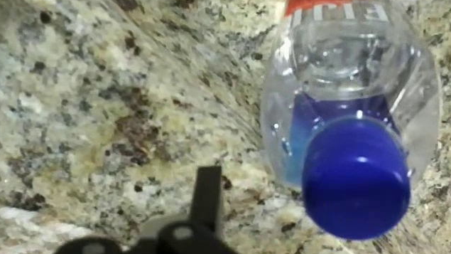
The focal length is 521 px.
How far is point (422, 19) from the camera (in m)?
0.30
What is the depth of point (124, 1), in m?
0.25
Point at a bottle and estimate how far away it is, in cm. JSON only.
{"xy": [347, 68], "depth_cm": 18.3}
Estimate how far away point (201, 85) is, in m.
0.22
